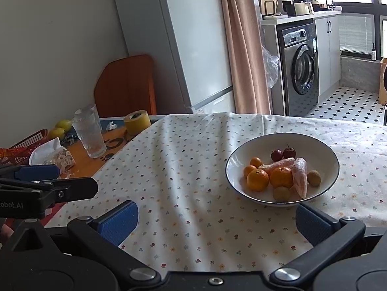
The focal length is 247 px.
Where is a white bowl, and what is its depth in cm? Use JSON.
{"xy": [324, 154], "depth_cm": 43.8}
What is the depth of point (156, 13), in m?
1.080
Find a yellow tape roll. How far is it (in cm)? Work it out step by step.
Pixel: (137, 122)
Opposite edges: (125, 126), (149, 118)
Size in pixels = √((149 - 125)² + (126 - 118)²) = 25 px
True size ≈ 8.0 cm
Distance = focal length × true size / size in pixels = 247 × 8.0 / 25 = 79.0 cm
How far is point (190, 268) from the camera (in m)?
0.318
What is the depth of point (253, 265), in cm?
30.7
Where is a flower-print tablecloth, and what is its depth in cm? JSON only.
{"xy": [182, 177], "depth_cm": 51.0}
